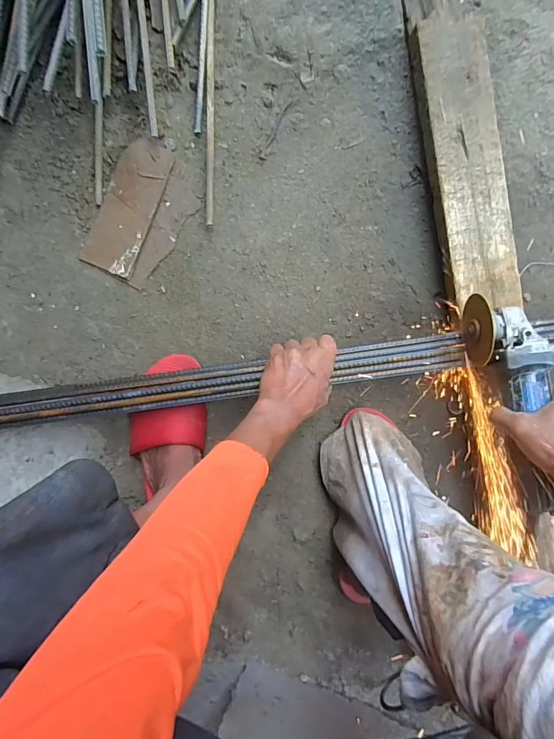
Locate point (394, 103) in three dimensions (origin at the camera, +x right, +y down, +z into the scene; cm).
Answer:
(17.8, -40.2, 59.3)

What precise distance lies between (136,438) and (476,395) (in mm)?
480

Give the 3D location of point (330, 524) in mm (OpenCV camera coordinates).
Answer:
(84, 242, 611)

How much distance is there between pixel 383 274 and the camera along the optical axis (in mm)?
608

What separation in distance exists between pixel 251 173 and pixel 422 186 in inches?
10.34

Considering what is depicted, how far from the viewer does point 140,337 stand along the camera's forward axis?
606mm

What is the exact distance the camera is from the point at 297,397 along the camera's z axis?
493mm

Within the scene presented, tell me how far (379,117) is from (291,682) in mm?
872

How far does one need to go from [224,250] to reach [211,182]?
0.312 ft

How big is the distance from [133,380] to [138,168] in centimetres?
31.3

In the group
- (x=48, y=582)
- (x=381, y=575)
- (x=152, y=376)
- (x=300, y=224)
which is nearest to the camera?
(x=48, y=582)

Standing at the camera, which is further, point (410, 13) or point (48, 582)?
point (410, 13)

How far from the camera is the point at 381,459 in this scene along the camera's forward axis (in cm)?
50.1

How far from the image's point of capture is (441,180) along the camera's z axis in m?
0.551

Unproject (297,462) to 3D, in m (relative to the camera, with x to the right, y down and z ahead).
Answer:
(0.033, 0.147, 0.619)

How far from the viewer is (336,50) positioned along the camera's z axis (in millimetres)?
571

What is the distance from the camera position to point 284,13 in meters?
0.560

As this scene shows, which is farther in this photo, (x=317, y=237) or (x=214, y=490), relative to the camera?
(x=317, y=237)

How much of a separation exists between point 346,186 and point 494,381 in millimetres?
356

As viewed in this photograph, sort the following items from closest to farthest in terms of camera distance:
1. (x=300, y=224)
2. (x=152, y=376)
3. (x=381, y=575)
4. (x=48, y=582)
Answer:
(x=48, y=582) < (x=381, y=575) < (x=152, y=376) < (x=300, y=224)

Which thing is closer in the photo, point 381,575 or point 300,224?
point 381,575

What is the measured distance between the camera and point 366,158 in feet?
1.961

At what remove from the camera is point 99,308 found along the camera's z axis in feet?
1.950
